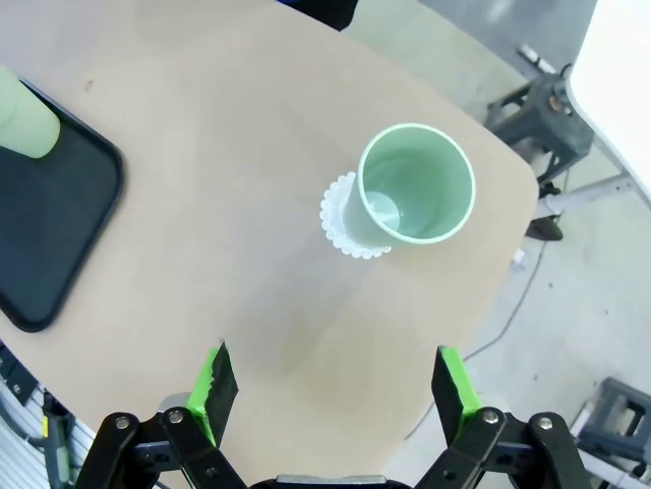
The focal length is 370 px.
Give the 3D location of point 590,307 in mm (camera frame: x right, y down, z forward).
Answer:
(1181, 239, 1374)

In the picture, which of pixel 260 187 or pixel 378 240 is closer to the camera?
pixel 378 240

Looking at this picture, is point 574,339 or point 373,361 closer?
point 373,361

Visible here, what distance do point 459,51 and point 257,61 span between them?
139.8 centimetres

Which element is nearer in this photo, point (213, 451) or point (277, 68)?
point (213, 451)

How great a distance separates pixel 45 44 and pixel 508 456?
2.270 feet

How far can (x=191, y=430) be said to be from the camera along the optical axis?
0.088 metres

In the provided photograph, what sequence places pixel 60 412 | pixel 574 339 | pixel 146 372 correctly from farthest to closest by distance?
1. pixel 574 339
2. pixel 60 412
3. pixel 146 372

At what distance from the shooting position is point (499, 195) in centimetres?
42.0

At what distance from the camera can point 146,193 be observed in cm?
38.3

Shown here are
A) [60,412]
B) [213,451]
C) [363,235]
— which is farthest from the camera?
[60,412]

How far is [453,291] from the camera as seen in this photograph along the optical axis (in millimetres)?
407

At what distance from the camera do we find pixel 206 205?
388mm

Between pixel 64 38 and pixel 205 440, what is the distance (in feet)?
1.993

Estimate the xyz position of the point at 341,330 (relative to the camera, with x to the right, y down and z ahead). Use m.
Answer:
(0.012, 0.082, 0.393)

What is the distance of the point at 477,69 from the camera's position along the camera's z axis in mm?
1427

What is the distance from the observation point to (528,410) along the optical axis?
1.316 metres

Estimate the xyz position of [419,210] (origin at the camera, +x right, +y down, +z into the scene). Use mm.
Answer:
(88, -43, 353)

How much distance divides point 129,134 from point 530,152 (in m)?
1.496

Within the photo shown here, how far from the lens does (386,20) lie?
1404mm

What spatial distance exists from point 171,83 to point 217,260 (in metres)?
0.230

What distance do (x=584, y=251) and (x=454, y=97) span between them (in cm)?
89.6

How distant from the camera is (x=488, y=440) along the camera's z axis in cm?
7.9
